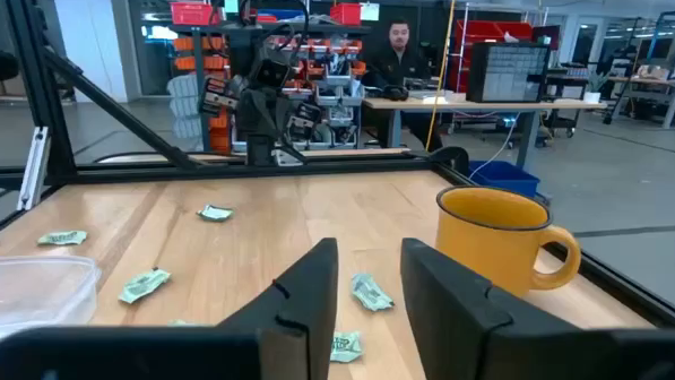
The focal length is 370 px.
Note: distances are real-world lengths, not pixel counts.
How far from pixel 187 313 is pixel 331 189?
1.209ft

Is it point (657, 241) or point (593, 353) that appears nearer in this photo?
point (593, 353)

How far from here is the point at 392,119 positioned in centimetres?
279.6

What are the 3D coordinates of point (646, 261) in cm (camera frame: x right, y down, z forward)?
(180.0, 41.9, 213.9)

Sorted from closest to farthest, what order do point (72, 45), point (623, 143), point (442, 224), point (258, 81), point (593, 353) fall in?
point (593, 353) → point (442, 224) → point (258, 81) → point (72, 45) → point (623, 143)

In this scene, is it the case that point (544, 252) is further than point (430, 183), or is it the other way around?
point (430, 183)

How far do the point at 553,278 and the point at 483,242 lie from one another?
0.09m

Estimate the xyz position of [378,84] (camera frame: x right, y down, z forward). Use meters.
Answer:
(0.318, -0.831, 2.878)

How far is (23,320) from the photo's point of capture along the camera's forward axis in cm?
32.4

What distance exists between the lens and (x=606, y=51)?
4.75 metres

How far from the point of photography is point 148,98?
4.83 m

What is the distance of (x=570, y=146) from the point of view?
14.909 ft

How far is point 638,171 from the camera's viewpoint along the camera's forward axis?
145.21 inches

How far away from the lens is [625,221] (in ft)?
8.60

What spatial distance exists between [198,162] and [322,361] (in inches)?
27.84

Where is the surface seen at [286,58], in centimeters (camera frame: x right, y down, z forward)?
(-7.7, -19.9, 55.1)

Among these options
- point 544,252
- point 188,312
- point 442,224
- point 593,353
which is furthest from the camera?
point 544,252

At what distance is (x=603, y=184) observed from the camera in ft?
10.87

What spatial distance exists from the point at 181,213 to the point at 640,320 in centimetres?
57.6

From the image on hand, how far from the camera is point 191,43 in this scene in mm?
2698

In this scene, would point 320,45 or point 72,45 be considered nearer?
point 320,45

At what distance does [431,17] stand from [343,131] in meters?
2.93

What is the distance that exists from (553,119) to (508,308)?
5.51 meters
